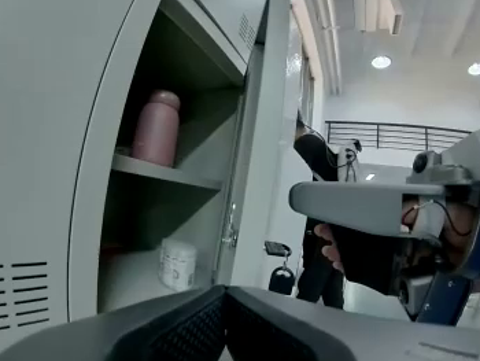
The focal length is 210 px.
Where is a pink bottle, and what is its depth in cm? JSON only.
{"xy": [154, 128], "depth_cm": 33.2}
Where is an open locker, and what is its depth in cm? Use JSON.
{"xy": [177, 198], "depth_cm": 49.2}
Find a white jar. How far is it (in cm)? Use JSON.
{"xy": [177, 262], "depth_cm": 34.8}
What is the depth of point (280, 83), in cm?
16.0
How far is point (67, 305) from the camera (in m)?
0.153
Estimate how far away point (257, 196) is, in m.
0.154
